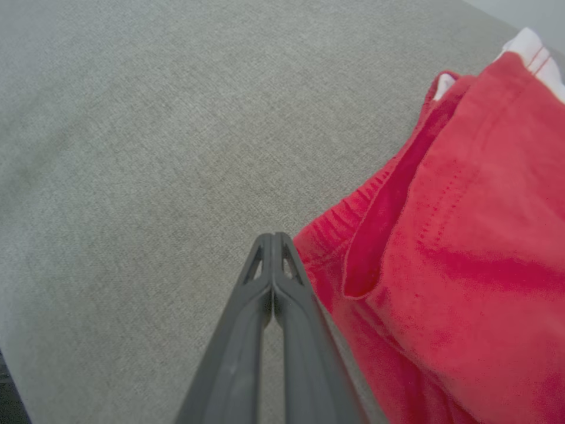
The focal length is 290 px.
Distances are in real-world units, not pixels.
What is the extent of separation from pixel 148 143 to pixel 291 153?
93 millimetres

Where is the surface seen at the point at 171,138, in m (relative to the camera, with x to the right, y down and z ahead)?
(-0.071, -0.047, 0.186)

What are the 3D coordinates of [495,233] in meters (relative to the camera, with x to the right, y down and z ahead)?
(0.067, 0.007, 0.088)

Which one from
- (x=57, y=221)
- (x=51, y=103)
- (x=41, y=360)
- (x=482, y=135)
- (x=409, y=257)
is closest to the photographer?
(x=409, y=257)

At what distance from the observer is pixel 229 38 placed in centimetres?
22.7

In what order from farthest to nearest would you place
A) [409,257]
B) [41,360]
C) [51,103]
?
[51,103] → [41,360] → [409,257]

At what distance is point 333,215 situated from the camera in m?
0.119

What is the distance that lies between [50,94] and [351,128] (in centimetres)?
22.7

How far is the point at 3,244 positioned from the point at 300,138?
19.9 centimetres

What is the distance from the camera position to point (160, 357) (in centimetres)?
13.5

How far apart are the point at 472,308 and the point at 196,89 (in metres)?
0.202

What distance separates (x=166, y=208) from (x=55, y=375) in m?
0.104

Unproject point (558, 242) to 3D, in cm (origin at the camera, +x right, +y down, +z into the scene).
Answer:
(9.2, 1.0, 9.1)

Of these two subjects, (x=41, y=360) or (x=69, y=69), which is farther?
(x=69, y=69)

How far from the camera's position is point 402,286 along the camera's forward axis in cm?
8.5

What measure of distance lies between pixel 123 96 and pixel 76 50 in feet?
0.269

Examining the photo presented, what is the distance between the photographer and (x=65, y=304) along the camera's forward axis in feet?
0.501

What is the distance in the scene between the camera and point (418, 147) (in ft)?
0.390

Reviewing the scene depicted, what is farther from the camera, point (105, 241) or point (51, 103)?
point (51, 103)

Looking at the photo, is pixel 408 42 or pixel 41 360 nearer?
pixel 41 360

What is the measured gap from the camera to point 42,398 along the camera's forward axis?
0.135m

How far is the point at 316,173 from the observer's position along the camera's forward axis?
6.57 inches

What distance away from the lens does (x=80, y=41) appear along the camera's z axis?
0.245m
